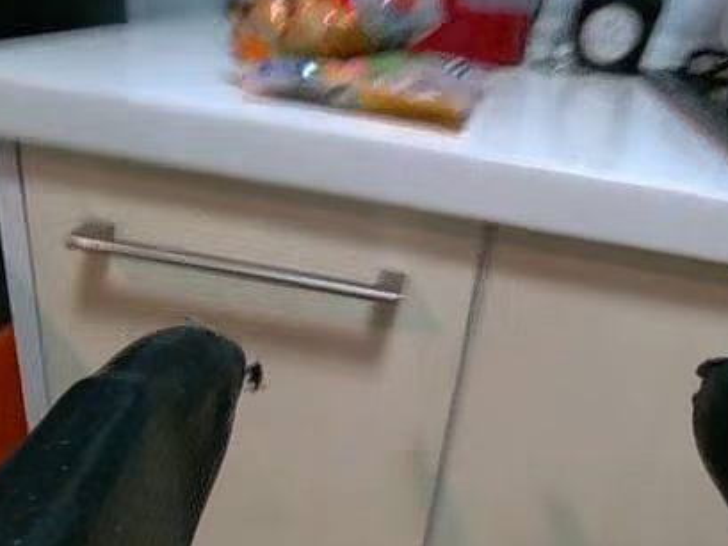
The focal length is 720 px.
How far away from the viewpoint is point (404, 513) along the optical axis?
0.48 metres

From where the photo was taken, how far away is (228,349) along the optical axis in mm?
98

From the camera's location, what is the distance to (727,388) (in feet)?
0.30

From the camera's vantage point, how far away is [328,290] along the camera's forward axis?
41.6cm

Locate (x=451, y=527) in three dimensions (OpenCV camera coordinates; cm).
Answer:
(6.0, 17.2, 48.1)

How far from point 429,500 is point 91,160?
299 mm

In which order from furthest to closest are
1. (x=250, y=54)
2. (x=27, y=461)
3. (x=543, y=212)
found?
(x=250, y=54) > (x=543, y=212) > (x=27, y=461)

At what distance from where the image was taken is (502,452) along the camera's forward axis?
45.1 centimetres

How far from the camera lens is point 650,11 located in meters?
0.71

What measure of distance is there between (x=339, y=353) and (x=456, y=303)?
0.08 meters

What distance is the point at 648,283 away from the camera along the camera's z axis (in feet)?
1.28

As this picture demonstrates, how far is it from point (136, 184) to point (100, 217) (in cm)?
3.4

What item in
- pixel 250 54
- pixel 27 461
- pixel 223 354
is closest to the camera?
pixel 27 461

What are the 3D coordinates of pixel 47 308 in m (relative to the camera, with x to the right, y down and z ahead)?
(-0.201, 0.023, 0.475)

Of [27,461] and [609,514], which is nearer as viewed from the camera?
[27,461]

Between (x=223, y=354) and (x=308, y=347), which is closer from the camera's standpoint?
(x=223, y=354)

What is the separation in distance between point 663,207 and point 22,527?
364 millimetres

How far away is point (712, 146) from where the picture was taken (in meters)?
0.46

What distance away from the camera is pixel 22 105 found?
1.381 feet

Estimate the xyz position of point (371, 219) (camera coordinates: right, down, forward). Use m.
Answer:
(0.005, -0.030, 0.410)

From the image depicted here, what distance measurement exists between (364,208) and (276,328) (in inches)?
3.78

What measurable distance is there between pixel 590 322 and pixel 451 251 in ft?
0.30
